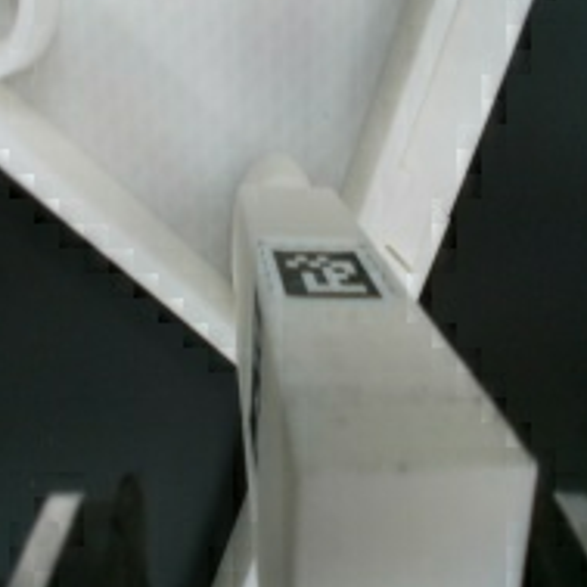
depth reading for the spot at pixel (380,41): 7.1 inches
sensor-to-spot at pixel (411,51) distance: 6.4 inches
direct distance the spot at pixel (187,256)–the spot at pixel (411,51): 3.5 inches
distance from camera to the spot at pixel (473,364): 8.4 inches
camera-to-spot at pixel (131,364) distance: 7.6 inches
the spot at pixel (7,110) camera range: 6.1 inches
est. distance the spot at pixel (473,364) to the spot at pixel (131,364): 5.6 inches
